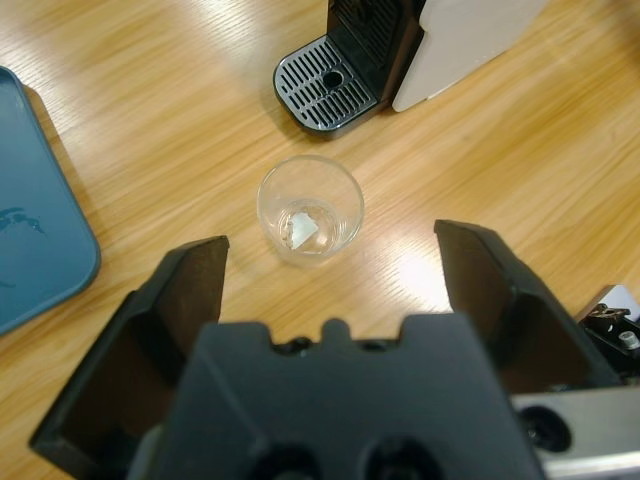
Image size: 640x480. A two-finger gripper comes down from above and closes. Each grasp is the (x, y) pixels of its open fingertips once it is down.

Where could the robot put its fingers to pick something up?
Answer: [[316, 210], [336, 149]]

